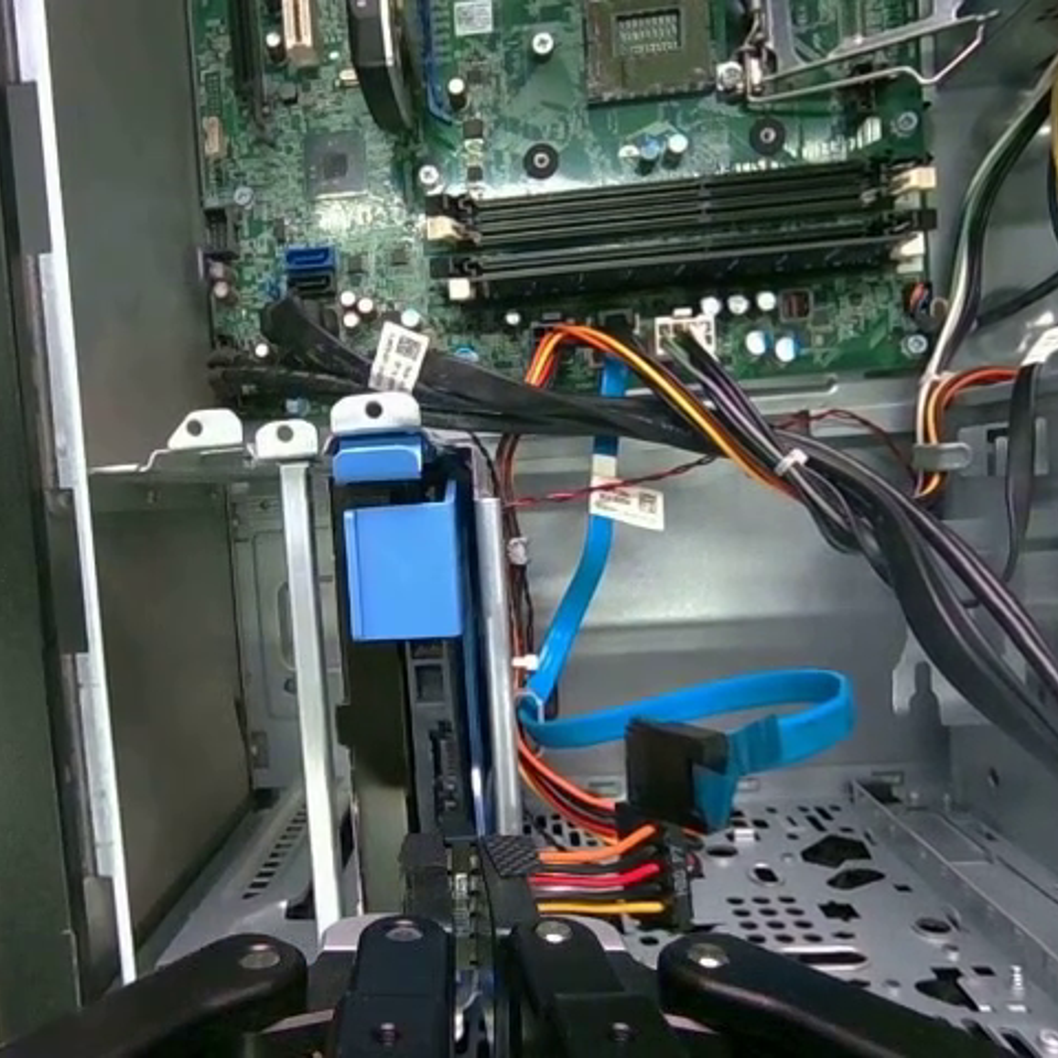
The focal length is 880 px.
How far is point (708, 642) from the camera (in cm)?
32.0
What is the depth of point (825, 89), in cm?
28.4
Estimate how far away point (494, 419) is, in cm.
24.6
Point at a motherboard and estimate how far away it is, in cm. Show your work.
Position in the image: (463, 170)
Endpoints: (203, 189), (929, 189)
Span in the image = 929 − 203 = 726 px
Actual span ≈ 24.0 cm
Distance = focal length × actual span / span in the image = 880 × 24.0 / 726 = 29.1 cm
